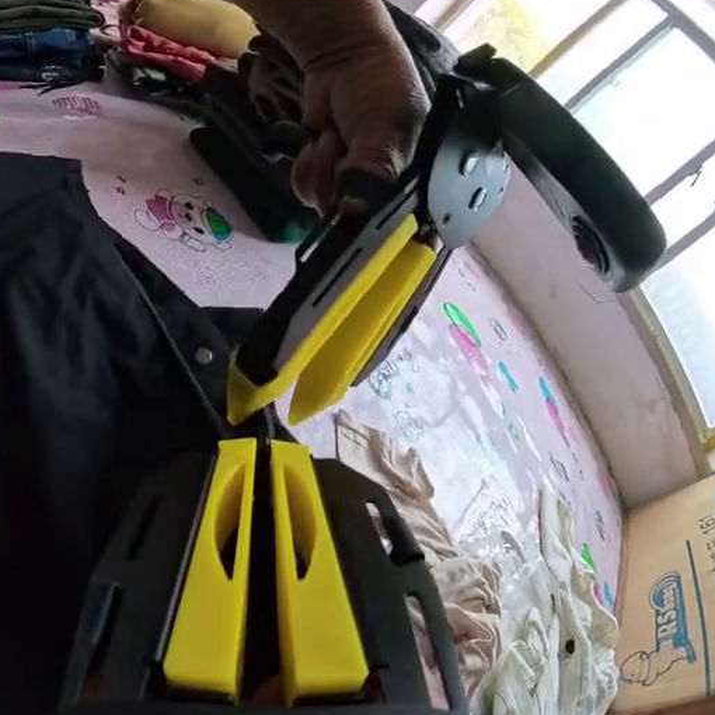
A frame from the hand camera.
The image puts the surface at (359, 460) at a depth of 19.8 inches.
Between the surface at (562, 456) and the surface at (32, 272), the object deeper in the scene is the surface at (562, 456).
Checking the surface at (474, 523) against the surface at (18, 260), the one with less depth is the surface at (18, 260).
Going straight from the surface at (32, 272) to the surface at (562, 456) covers 59.9 inches.
